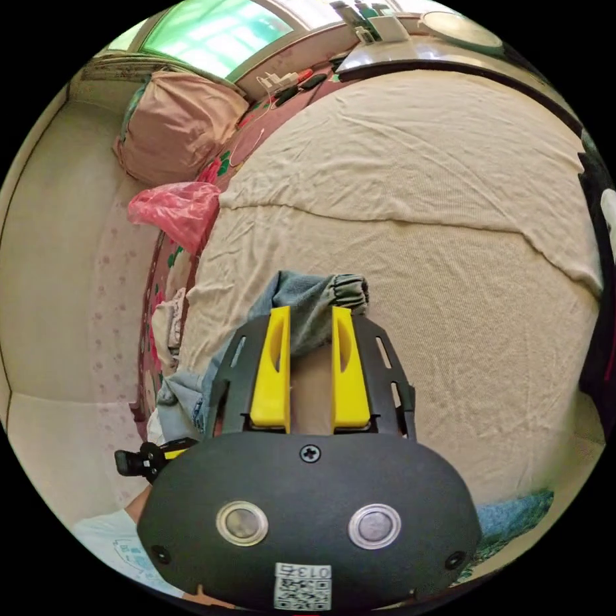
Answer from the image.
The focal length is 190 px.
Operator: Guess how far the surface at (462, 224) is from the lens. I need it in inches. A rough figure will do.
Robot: around 6in
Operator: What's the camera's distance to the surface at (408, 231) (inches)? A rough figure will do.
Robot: around 7in
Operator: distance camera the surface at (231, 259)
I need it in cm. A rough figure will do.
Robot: around 35cm
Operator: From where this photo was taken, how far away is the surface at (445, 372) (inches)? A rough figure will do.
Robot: around 6in
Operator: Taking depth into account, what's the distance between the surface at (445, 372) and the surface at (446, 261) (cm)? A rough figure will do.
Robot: around 11cm
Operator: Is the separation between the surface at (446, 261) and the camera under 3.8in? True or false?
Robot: false
